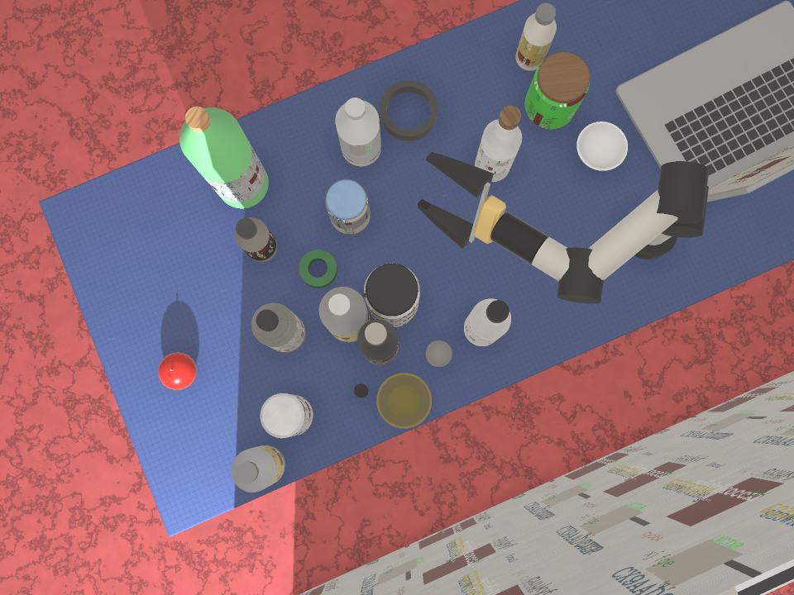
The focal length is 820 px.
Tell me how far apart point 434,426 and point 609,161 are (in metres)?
0.927

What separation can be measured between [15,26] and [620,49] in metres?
1.674

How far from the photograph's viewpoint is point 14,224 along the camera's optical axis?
2.150 metres

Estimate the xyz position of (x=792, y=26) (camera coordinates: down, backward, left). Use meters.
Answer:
(-0.465, -1.399, -0.678)

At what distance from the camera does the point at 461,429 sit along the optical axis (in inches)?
81.43

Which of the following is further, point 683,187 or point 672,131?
point 672,131

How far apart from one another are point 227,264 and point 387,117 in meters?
0.363

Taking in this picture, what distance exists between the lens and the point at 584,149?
1.378 metres

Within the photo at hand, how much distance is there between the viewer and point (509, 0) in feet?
7.310

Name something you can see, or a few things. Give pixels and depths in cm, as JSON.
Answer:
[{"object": "bottle", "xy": [487, 322], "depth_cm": 115.5}]

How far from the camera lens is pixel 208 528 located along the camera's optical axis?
203.9 cm

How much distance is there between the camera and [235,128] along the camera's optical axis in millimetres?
1139

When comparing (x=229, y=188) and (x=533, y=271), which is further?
(x=533, y=271)

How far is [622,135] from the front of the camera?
1.366 m

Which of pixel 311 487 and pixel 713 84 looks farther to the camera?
pixel 311 487

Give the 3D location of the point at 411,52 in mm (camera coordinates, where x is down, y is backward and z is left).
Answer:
(-423, -1410, -25)

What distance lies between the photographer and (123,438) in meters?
2.071

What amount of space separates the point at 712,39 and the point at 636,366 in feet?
3.050
